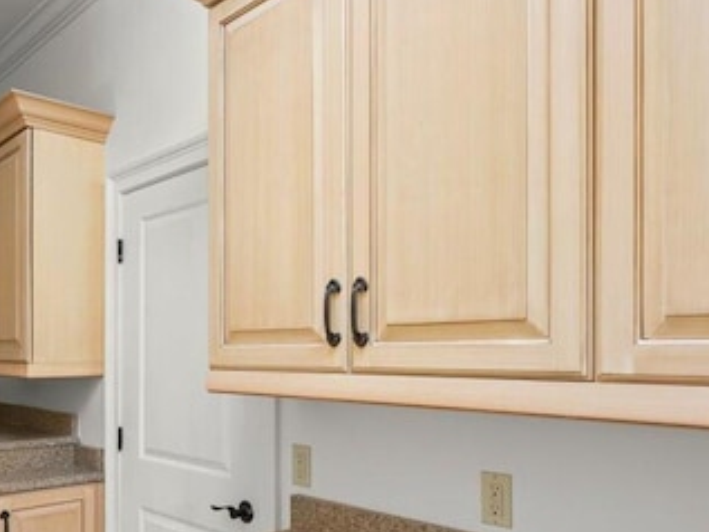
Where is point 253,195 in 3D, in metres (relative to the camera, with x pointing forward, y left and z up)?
(1.53, 0.23, 0.15)

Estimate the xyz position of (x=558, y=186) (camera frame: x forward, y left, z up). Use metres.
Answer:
(1.07, -0.28, 0.11)

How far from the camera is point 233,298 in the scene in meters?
1.55

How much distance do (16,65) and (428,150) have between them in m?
2.96

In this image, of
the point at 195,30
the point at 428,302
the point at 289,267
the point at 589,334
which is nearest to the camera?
the point at 589,334

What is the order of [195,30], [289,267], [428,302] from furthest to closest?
[195,30]
[289,267]
[428,302]

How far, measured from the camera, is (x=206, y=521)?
6.97 ft

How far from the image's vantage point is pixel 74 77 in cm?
295

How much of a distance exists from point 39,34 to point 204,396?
6.78ft

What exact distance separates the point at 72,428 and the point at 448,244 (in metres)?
2.16

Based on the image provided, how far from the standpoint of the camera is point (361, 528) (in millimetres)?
1646

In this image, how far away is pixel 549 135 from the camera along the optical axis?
3.57ft

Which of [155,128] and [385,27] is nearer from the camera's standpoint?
[385,27]

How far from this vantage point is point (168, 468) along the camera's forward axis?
2.27 m

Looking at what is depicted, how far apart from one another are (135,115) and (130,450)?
1.27 m

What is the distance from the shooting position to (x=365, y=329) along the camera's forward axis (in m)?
1.29

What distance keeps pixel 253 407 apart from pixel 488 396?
102 centimetres

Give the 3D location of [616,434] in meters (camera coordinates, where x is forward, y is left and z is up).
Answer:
(1.31, -0.47, -0.31)

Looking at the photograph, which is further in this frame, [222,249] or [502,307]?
[222,249]

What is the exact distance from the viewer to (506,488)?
4.70 feet

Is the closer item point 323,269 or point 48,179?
point 323,269

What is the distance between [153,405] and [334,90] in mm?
1463

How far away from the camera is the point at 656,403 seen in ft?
3.11
